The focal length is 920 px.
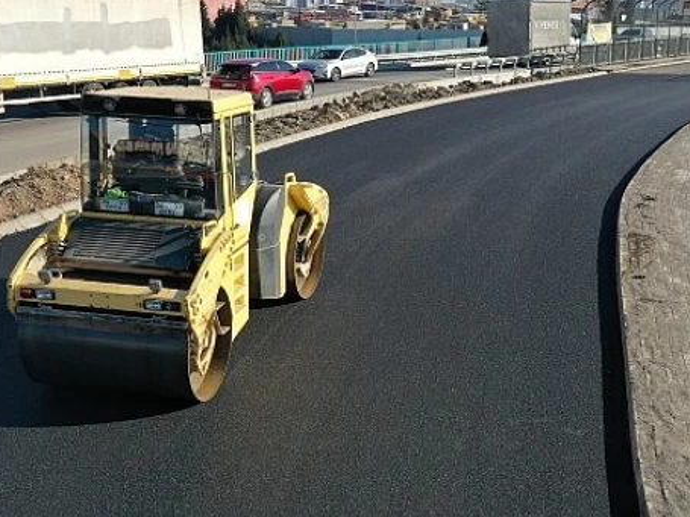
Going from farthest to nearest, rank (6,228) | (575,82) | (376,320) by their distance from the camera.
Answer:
(575,82) → (6,228) → (376,320)

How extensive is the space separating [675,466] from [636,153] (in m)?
13.8

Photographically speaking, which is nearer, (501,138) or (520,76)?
(501,138)

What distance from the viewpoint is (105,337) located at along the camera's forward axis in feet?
22.6

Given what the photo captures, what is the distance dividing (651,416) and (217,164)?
3.97 metres

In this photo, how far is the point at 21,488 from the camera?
6.40m

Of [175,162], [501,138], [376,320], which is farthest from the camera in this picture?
[501,138]

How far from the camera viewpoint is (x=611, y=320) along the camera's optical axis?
373 inches

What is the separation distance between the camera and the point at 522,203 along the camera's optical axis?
1454 cm

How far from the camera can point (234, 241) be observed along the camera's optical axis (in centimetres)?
781

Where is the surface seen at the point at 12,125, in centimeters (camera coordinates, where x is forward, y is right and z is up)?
(2471, -875, 352)

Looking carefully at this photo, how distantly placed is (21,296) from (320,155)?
12291 mm

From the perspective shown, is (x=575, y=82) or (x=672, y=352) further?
(x=575, y=82)

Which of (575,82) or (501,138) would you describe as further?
(575,82)

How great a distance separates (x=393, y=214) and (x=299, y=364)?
5.87 m

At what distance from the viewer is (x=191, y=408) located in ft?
24.7

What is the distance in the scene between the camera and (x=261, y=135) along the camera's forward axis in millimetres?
21178

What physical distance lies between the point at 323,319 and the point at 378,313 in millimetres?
613

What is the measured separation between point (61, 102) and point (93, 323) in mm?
21630

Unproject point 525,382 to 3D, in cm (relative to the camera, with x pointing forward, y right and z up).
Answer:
(798, 157, -108)

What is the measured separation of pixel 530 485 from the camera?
20.9ft

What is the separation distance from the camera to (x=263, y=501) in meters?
6.22

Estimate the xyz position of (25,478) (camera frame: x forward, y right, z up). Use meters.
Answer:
(6.53, -2.22, -1.52)
